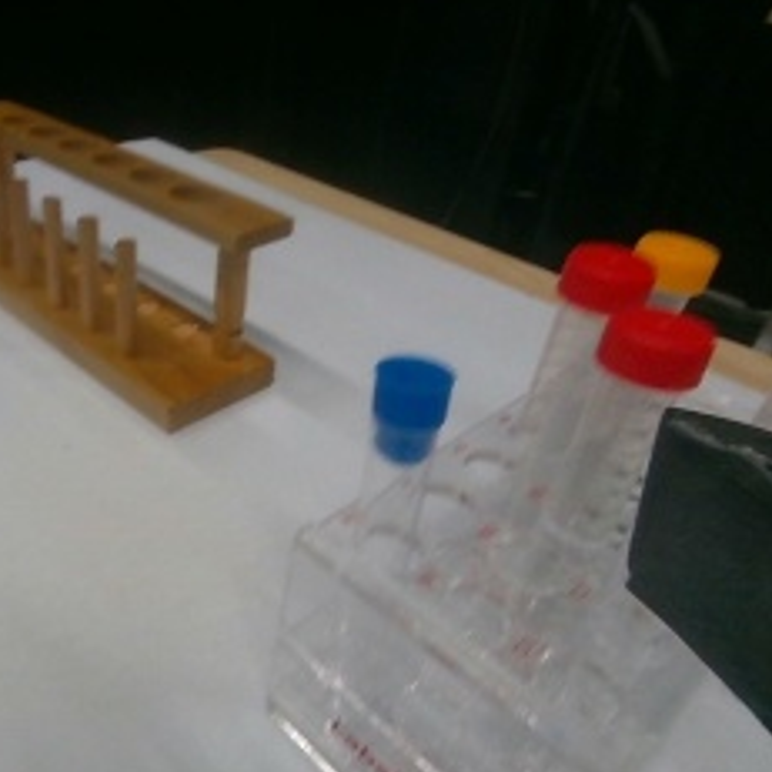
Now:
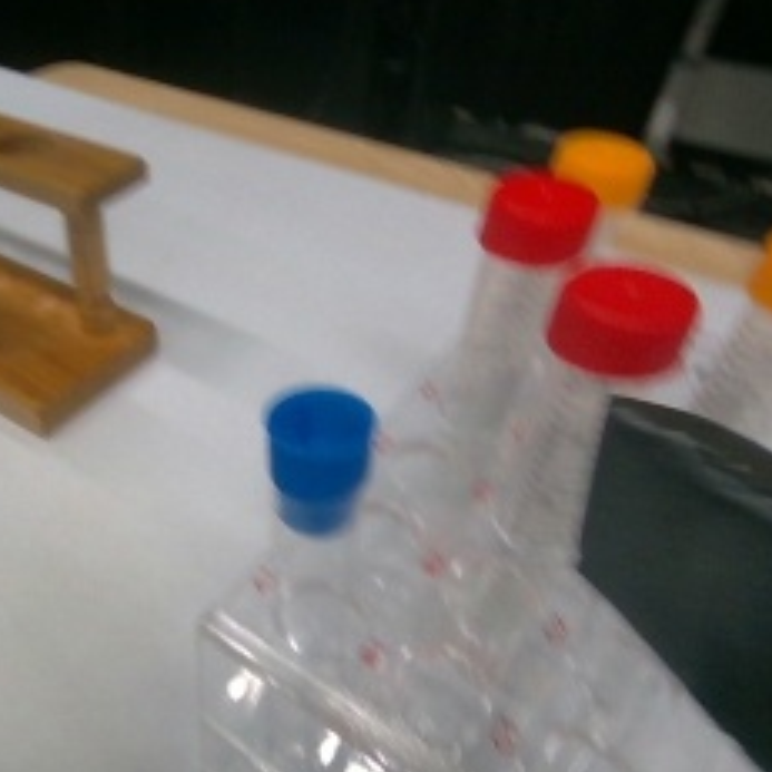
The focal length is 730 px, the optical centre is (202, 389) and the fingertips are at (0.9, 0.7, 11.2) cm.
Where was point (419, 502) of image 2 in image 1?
[484, 492]
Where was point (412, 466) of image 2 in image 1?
[481, 468]
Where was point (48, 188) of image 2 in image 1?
[211, 228]
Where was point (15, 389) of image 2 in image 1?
[151, 388]
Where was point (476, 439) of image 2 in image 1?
[536, 457]
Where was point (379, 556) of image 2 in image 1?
[445, 521]
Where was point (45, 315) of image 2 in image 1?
[183, 339]
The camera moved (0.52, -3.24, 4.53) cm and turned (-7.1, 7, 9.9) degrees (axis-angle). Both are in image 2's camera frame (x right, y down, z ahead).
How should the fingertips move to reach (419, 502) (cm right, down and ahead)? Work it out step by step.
Match in image 1: (484, 492)
Lens distortion: small
Without the rotation = (484, 492) rotated by (7.1, -7, -9.9) degrees = (390, 359)
Disparity in y = 359 − 502 = -143 px
Pixels from centre = 359 − 389 = -30 px
Depth = (focal length × move down − pixels from centre × move ahead) ÷ disparity = (730 × (-3.24) − (-30) × 4.53) ÷ (-143) = (-2365.2 − (-135.9)) ÷ (-143) = -2229.3 ÷ (-143) = 15.6 cm
Right of the camera = (x − centre x) × depth ÷ focal length = (419 − 202) × 15.6 ÷ 730 = 4.6 cm
Down from the camera = (y − centre y) × depth ÷ focal length = (502 − 389) × 15.6 ÷ 730 = 2.4 cm
Offset = (right, down, depth) − fingertips = (4.6, 2.4, 15.6) − (0.9, 0.7, 11.2) = (3.7, 1.7, 4.4) cm
Between the fingers? no
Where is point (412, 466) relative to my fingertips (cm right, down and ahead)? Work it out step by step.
Match in image 1: (481, 468)
Lens distortion: small
Without the rotation = (481, 468) rotated by (7.1, -7, -9.9) degrees = (384, 337)
Disparity in y = 337 − 466 = -129 px
Pixels from centre = 337 − 389 = -52 px
Depth = (focal length × move down − pixels from centre × move ahead) ÷ disparity = (730 × (-3.24) − (-52) × 4.53) ÷ (-129) = (-2365.2 − (-235.56)) ÷ (-129) = -2129.64 ÷ (-129) = 16.5 cm
Right of the camera = (x − centre x) × depth ÷ focal length = (412 − 202) × 16.5 ÷ 730 = 4.7 cm
Down from the camera = (y − centre y) × depth ÷ focal length = (466 − 389) × 16.5 ÷ 730 = 1.7 cm
Offset = (right, down, depth) − fingertips = (4.7, 1.7, 16.5) − (0.9, 0.7, 11.2) = (3.8, 1.0, 5.3) cm
Between the fingers? no
